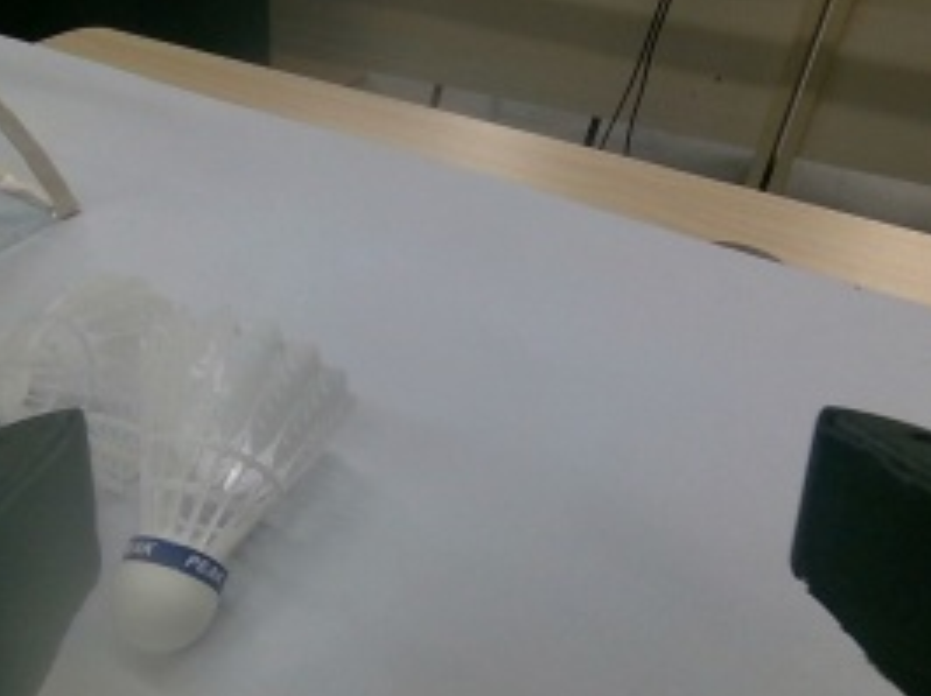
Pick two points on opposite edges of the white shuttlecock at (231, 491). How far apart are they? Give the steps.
Real size ~ 6.7 cm
Edge pixels: (218, 599), (252, 329)
Size in the image = sqrt((252 - 218)**2 + (599 - 329)**2) = 272 px
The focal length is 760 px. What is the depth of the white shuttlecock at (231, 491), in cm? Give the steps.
Distance = focal length * real size / size in the image = 760 * 6.7 / 272 = 18.7 cm
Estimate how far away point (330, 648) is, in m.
0.19
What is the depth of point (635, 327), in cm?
28.5
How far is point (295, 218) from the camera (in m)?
0.35
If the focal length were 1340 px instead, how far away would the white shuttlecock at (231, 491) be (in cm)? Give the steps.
Distance = focal length * real size / size in the image = 1340 * 6.7 / 272 = 33.0 cm
